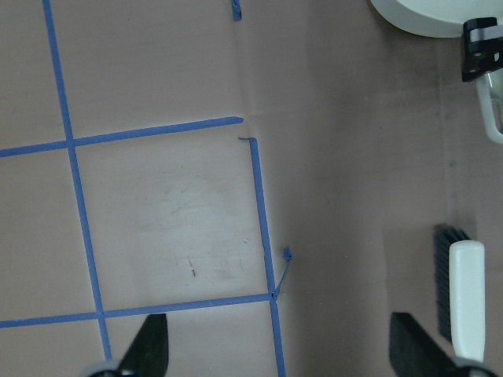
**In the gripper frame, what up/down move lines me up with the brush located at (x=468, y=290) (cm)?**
down by 8.9

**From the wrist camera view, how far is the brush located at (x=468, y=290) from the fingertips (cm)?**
35.7

